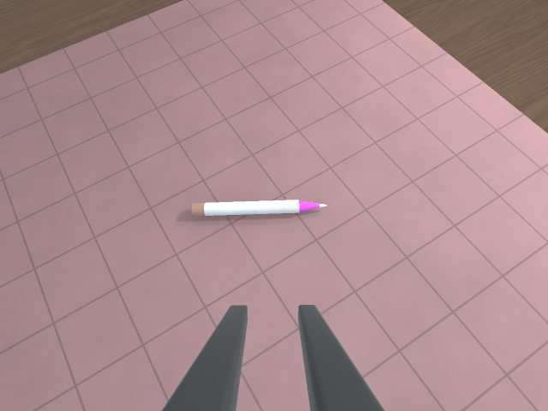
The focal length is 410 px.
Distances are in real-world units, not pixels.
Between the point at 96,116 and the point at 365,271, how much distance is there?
1.019ft

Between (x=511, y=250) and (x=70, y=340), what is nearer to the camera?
(x=70, y=340)

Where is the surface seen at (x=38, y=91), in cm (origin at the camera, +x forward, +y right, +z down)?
(44.4, -25.6, -12.4)

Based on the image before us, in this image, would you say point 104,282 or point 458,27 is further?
point 458,27

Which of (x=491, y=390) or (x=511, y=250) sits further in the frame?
(x=511, y=250)

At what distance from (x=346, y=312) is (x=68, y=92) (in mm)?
369

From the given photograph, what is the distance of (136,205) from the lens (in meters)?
0.37

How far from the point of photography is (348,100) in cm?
42.2

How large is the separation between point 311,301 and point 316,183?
4.33 inches

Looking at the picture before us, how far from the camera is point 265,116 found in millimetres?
416

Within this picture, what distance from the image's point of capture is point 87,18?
5.610 ft

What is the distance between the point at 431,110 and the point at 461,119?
30mm

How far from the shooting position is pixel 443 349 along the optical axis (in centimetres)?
30.1

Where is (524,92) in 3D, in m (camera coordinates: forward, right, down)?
(1.430, 0.877, -0.394)

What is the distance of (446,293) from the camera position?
32.2 cm

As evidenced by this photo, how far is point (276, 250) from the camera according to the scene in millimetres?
344

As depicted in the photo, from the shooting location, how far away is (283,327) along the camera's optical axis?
1.027 ft
